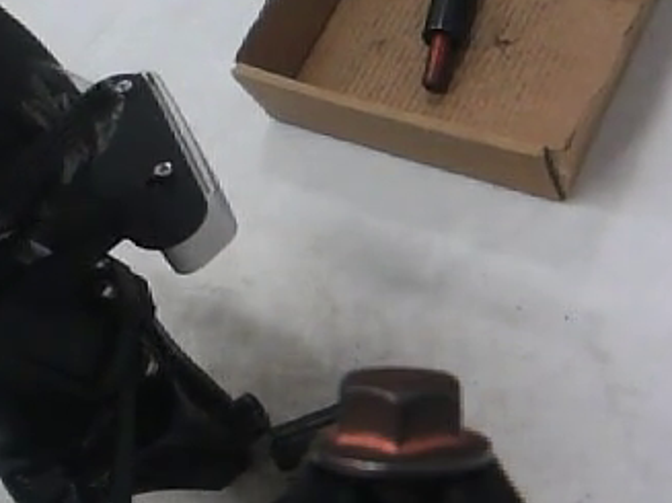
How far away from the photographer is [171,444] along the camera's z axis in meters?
0.340

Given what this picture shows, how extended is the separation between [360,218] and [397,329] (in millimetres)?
56

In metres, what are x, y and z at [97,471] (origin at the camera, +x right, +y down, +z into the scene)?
(-0.068, 0.063, 0.295)

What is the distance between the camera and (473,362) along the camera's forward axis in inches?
15.22

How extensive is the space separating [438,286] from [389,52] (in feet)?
0.406

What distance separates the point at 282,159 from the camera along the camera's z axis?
46.0 cm

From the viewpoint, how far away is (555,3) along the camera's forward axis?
1.467 ft

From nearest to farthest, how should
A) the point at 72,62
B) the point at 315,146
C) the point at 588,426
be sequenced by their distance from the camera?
the point at 588,426 → the point at 315,146 → the point at 72,62

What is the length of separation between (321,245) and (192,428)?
0.382ft

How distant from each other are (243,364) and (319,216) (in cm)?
7.2

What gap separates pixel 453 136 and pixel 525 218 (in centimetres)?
4.7

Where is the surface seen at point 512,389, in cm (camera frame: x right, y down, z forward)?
(6.7, 5.2, 37.6)

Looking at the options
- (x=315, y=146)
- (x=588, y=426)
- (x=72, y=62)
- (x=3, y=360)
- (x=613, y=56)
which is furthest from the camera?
(x=72, y=62)

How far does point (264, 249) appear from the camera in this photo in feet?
1.449

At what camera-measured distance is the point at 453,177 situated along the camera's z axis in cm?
42.6

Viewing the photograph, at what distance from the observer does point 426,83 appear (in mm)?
441

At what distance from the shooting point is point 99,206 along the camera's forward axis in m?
0.272

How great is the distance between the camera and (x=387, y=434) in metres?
0.107

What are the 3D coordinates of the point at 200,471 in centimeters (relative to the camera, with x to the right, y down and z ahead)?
(-4.9, 7.9, 36.8)

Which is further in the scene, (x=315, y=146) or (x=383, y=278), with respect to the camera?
(x=315, y=146)

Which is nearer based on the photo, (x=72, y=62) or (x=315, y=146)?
(x=315, y=146)

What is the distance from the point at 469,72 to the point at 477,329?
0.405ft

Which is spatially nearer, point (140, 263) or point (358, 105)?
point (358, 105)
